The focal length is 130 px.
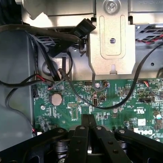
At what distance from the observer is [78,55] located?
9.45 inches

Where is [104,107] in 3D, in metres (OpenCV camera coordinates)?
(0.039, 0.045, 0.227)

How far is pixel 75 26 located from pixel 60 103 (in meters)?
0.127

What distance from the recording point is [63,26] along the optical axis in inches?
5.77

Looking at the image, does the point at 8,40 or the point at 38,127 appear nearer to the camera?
the point at 8,40

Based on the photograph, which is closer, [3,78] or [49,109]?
[3,78]

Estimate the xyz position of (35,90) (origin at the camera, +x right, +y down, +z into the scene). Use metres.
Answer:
(-0.078, 0.016, 0.225)

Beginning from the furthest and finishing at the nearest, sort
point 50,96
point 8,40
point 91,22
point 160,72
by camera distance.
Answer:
1. point 160,72
2. point 50,96
3. point 8,40
4. point 91,22

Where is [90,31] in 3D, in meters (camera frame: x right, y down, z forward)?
(0.009, -0.052, 0.140)

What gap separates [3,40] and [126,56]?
0.136 meters

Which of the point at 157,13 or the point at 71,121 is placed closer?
the point at 157,13

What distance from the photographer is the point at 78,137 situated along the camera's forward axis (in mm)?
93

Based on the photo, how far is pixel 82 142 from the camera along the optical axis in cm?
8.6

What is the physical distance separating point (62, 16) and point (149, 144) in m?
0.142

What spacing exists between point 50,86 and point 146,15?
151 millimetres

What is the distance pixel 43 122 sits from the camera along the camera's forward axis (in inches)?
9.03

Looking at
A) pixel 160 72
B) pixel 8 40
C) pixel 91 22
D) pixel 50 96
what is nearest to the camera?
pixel 91 22

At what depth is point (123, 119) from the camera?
0.755 feet

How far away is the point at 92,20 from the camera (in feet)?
0.484

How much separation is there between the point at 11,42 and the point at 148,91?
0.222 metres

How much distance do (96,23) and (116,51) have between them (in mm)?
36

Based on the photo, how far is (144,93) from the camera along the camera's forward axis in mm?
229

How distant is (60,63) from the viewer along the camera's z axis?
0.243m
